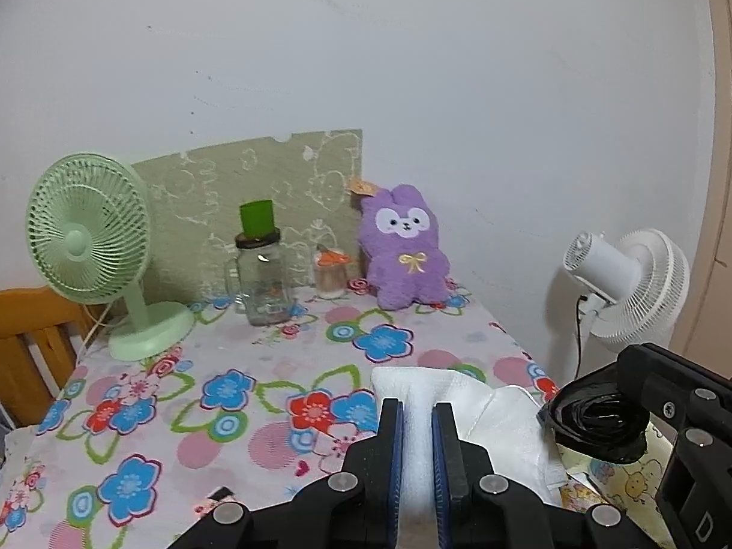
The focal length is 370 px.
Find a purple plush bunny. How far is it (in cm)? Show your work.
Pixel: (405, 251)
Edges: (365, 255), (438, 240)
Span in the image = sqrt((438 - 365)^2 + (255 - 240)^2) = 75 px
Actual span ≈ 12.5 cm
Distance from the camera = focal length * actual span / span in the image = 370 * 12.5 / 75 = 61.7 cm
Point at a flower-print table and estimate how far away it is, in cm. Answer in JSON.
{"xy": [198, 425], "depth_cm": 35.5}
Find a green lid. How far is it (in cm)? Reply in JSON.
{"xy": [257, 219], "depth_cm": 48.5}
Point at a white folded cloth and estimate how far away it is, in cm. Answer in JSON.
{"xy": [468, 425], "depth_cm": 13.3}
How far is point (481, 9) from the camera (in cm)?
52.0
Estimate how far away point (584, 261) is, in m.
0.660
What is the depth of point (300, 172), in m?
0.592
